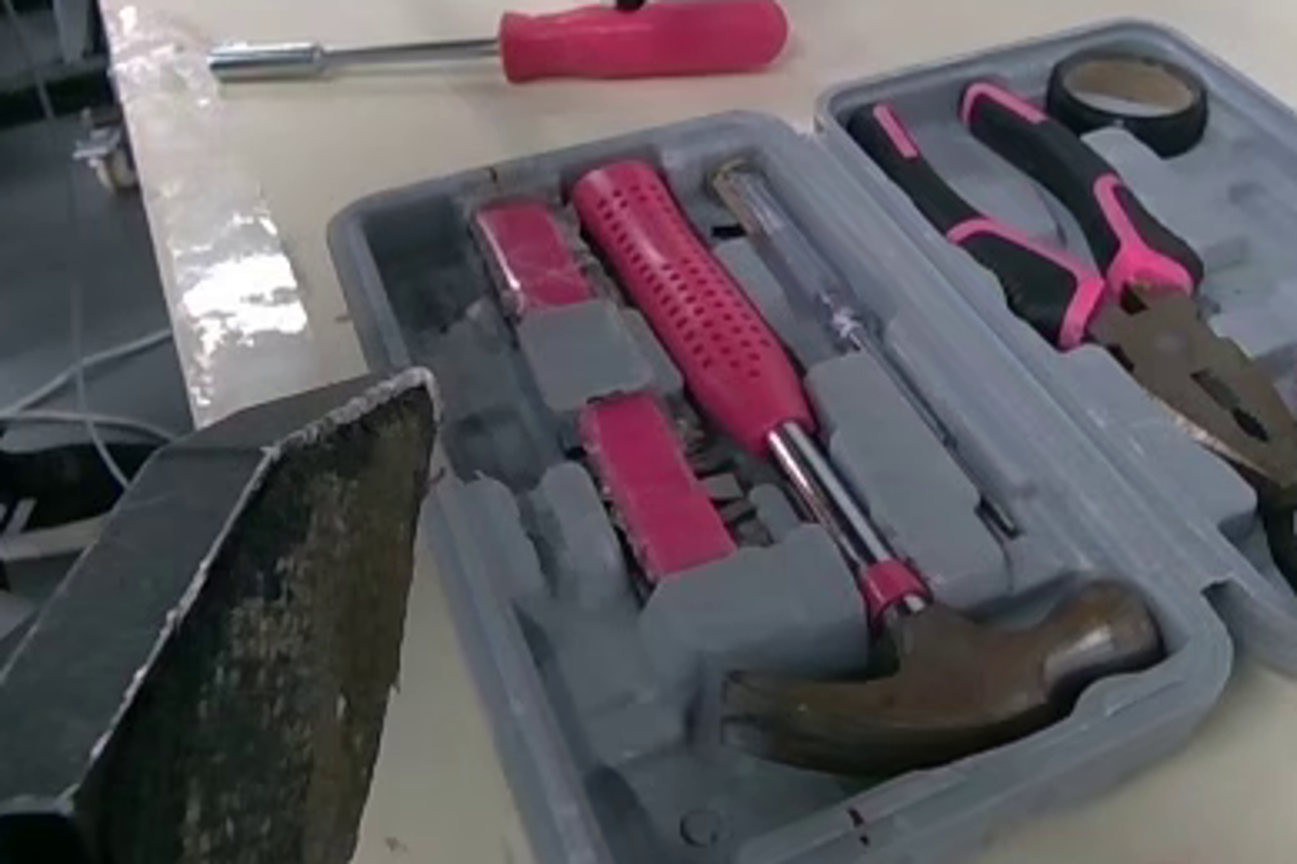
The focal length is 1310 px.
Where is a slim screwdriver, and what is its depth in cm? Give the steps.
Pixel: (698, 31)
Edge pixels: (215, 74), (787, 30)
Size in pixels = sqrt((787 - 215)^2 + (74 - 30)^2) = 574 px
True size: about 17.9 cm
Depth = focal length * true size / size in pixels = 1310 * 17.9 / 574 = 40.9 cm
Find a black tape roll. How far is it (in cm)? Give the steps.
Pixel: (1105, 88)
Edge pixels: (1050, 78), (1206, 117)
Size in pixels = sqrt((1206 - 1050)^2 + (117 - 78)^2) = 161 px
True size: about 4.3 cm
Depth = focal length * true size / size in pixels = 1310 * 4.3 / 161 = 35.0 cm
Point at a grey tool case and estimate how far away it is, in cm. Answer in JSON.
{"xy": [681, 848], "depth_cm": 20.4}
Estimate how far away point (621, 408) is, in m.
0.26
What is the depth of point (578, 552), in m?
0.24
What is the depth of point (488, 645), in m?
0.22
